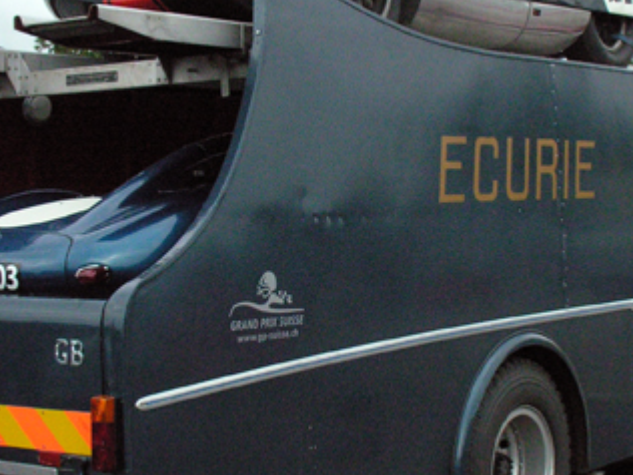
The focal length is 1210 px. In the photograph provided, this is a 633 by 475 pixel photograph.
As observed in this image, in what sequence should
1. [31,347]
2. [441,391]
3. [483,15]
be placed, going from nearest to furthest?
[31,347], [441,391], [483,15]

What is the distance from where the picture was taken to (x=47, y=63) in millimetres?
5607

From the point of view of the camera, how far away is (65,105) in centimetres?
609

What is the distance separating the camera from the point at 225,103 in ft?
20.6

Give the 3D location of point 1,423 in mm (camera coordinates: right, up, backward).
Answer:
(-1105, -652, -4207)

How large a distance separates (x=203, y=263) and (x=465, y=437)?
1.69 m

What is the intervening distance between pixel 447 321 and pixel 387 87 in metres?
1.03

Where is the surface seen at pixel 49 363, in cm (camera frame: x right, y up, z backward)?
(-90, -43, -406)

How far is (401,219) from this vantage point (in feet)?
16.2

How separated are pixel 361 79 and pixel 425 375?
4.11 feet

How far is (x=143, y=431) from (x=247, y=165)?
3.29ft

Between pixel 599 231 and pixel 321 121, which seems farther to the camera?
pixel 599 231

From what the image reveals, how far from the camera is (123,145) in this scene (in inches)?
250

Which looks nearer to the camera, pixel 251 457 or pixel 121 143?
pixel 251 457

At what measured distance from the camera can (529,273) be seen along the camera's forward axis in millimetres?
5622

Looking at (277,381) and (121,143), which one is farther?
(121,143)

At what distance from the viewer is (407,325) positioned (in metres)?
4.93

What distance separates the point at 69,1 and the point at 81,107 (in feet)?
1.84

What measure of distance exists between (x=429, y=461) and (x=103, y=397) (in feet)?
5.46

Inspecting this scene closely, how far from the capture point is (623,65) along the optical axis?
7061 mm

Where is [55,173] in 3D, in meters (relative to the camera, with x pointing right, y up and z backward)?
(-1.35, 0.33, -6.21)

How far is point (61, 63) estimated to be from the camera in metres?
5.67

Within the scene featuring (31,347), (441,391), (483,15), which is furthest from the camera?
(483,15)
